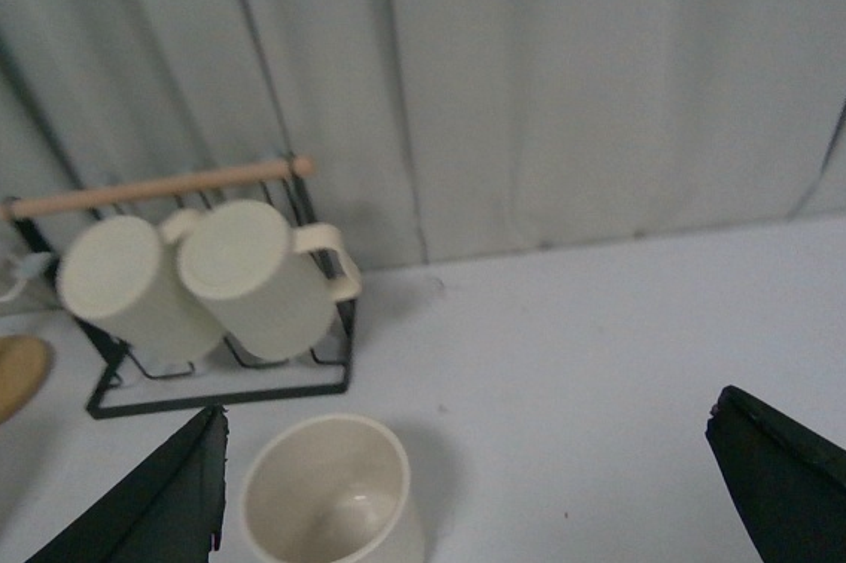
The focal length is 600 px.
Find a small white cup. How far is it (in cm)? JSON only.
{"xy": [119, 283], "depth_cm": 37.8}
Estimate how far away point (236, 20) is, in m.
0.39
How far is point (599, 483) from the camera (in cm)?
38.2
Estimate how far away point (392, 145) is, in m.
0.47
